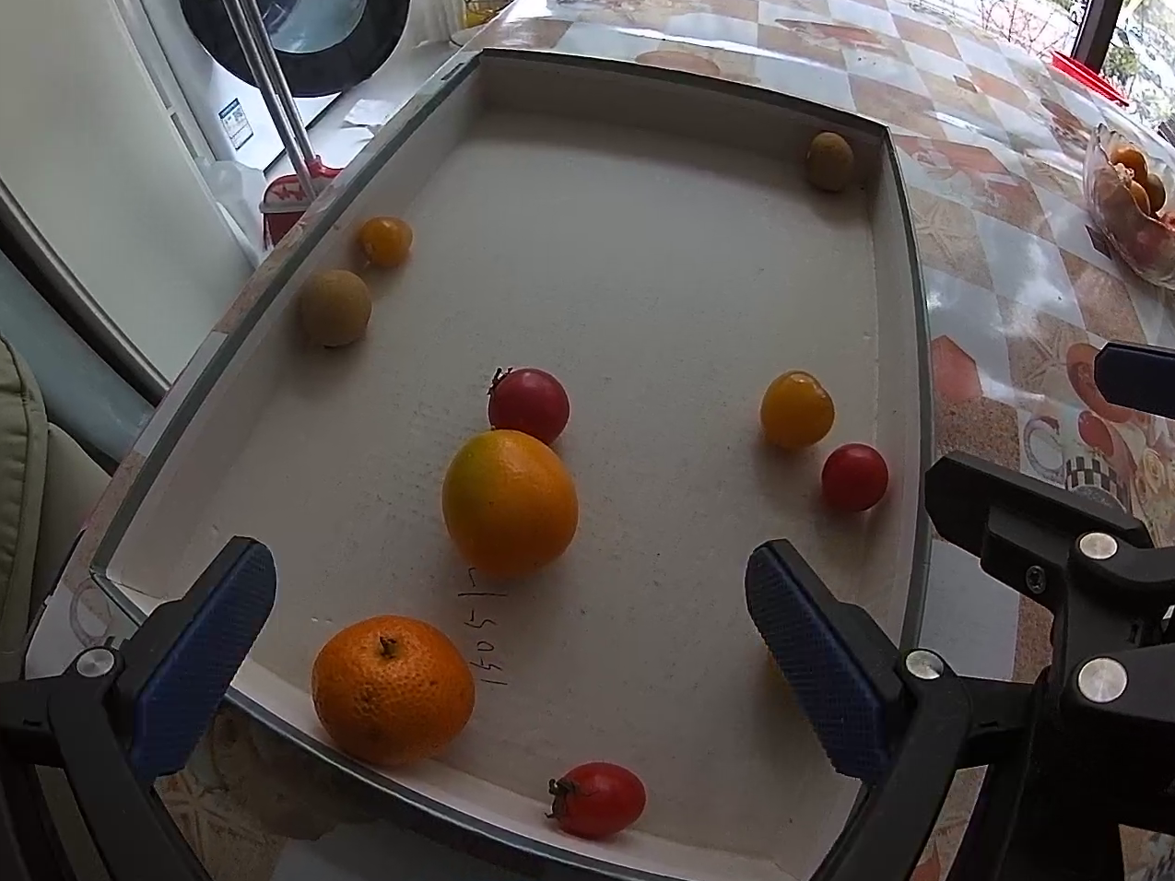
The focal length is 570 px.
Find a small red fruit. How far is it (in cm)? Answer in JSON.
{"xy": [596, 798], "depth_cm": 10.1}
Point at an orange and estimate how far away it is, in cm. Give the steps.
Pixel: (510, 503)
Edges: (475, 436), (540, 567)
Size in pixels = sqrt((540 - 475)**2 + (567 - 436)**2) = 146 px
Real size ~ 3.6 cm
Depth = focal length * real size / size in pixels = 570 * 3.6 / 146 = 14.1 cm
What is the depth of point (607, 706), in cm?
12.8
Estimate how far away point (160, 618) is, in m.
0.07
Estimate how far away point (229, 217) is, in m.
0.83
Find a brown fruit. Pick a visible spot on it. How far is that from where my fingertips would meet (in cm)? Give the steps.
Where the fingertips would meet: pixel (506, 527), depth ~ 13.1 cm
Brown fruit: pixel (335, 303), depth ~ 18.9 cm
Forward = object depth - fingertip depth = 18.9 - 13.1 = 5.8 cm
Right of the fingertips ~ -5.9 cm
Down from the fingertips ~ -6.1 cm
Straight-line distance = sqrt(forward**2 + right**2 + down**2) = sqrt(5.8**2 + (-5.9)**2 + (-6.1)**2) = 10.3 cm
